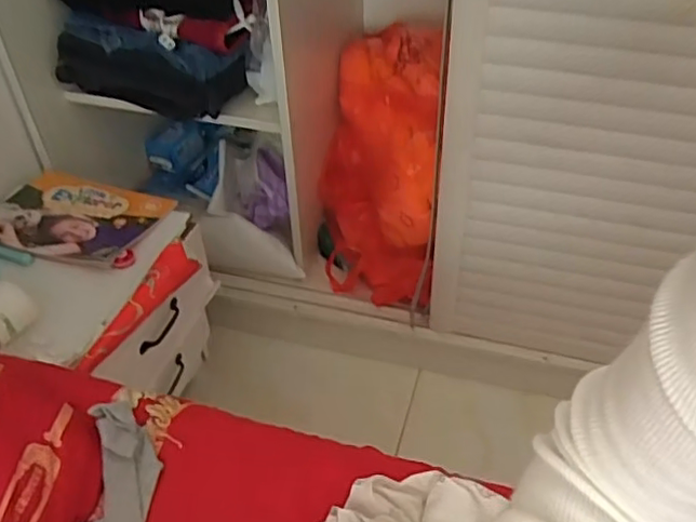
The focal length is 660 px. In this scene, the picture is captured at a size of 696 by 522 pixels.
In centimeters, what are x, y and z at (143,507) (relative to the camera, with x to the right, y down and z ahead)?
(-20.8, 25.2, 69.1)

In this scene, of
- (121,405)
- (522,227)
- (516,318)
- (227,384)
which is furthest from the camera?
(227,384)

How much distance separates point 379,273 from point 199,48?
550mm

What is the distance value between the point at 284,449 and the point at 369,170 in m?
0.801

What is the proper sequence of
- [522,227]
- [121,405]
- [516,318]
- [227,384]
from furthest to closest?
[227,384] → [516,318] → [522,227] → [121,405]

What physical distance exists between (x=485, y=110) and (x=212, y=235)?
64.6 centimetres

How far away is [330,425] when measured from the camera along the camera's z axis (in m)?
1.426

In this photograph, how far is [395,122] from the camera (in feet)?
4.229

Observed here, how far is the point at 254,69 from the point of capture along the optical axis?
4.032 ft

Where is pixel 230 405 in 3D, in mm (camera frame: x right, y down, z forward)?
(-249, 311, 1440)

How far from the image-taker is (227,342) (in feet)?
4.693

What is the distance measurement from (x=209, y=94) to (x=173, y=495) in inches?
29.23

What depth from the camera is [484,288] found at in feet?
4.118

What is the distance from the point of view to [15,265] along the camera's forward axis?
3.510 ft

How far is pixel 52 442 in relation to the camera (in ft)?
2.262

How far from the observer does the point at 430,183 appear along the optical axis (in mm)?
1240

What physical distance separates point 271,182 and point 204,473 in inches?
29.62

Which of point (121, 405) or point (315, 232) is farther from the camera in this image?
point (315, 232)

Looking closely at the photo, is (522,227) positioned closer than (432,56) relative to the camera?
Yes

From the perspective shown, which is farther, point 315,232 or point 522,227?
point 315,232

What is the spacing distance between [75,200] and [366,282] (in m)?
0.578

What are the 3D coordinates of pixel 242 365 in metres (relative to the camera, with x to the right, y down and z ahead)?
(-0.224, 0.226, 1.441)

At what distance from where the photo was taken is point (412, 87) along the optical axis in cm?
129.3
